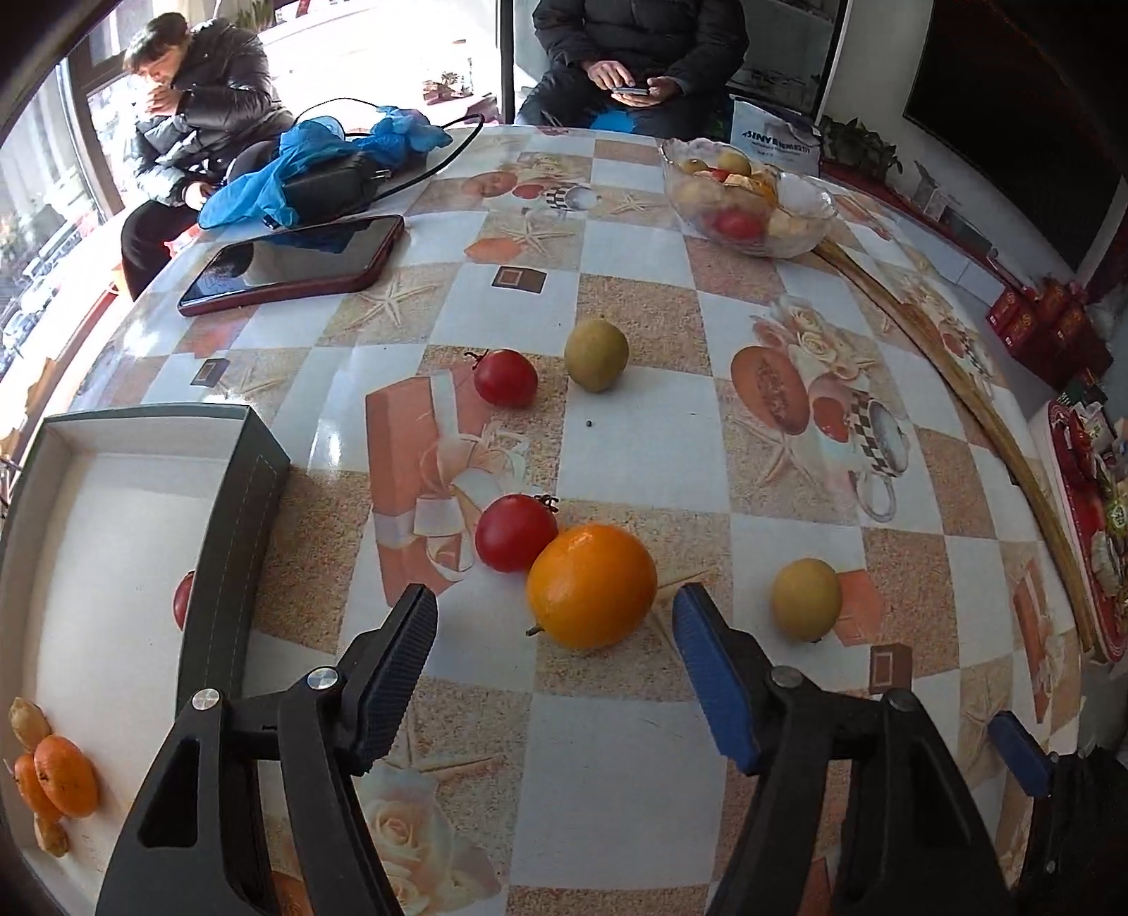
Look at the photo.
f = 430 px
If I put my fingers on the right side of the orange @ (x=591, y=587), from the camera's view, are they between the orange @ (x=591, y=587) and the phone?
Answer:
no
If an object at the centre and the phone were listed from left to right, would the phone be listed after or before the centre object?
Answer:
before
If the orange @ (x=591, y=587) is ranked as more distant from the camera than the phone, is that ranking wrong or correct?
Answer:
wrong
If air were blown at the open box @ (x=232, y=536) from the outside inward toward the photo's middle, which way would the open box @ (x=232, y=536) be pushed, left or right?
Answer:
right
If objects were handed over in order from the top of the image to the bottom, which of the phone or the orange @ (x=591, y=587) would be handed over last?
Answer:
the orange
